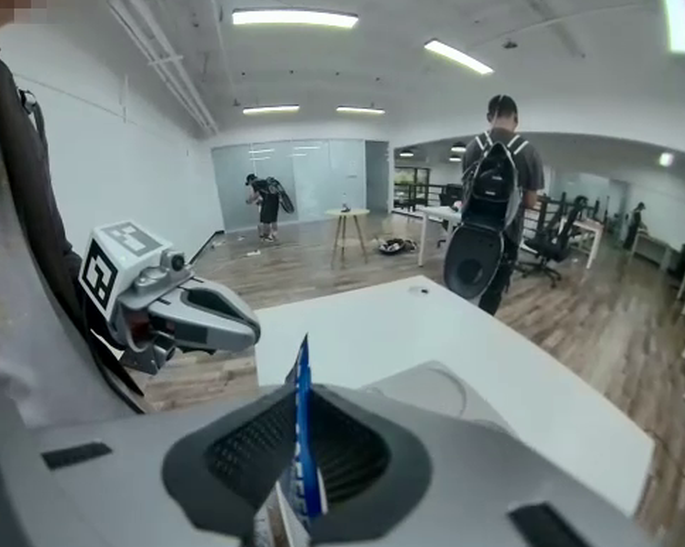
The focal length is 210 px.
What is the range offset of the spot at pixel <378, 250> behind the spot at pixel <166, 253>?
(1) 154 cm
(2) 323 cm
2
Check if the spot at pixel <279, 345> is closer to camera than the spot at pixel <331, 142>.
(1) No
(2) Yes
2
which one is more distant the spot at pixel <406, 154> or the spot at pixel <245, 119>
(1) the spot at pixel <406, 154>
(2) the spot at pixel <245, 119>
1
What's the length of the vector from the spot at pixel <331, 142> to the spot at pixel <385, 235>?
(1) 306 cm
(2) 544 cm
1
What's the camera's distance to the spot at pixel <385, 235>?
(1) 426 cm
(2) 764 cm
1
How far off is the spot at pixel <406, 154> from the spot at pixel <245, 119>?
(1) 430 cm
(2) 1447 cm
(3) 789 cm
1
